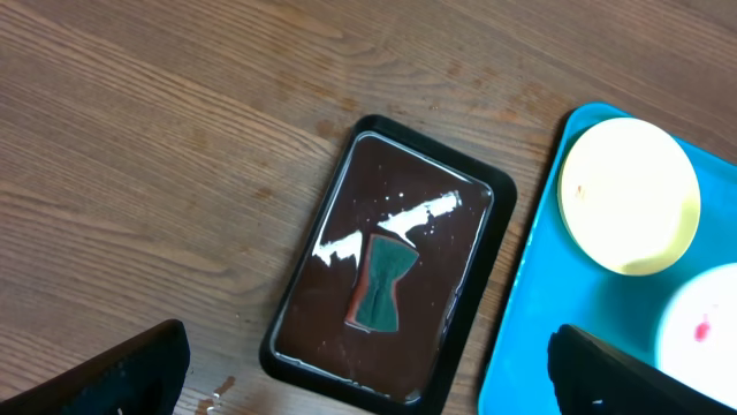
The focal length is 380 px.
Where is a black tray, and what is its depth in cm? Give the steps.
Position in the image: (290, 370)
Edges: (308, 239), (478, 303)
Apparent size = sqrt((478 - 308)^2 + (303 - 239)^2) = 182 px
Real size: about 19.1 cm
Distance = focal length * real size / apparent size = 380 * 19.1 / 182 = 39.9 cm
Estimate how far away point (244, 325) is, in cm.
37.4
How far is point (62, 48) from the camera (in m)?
0.37
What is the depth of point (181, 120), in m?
0.38
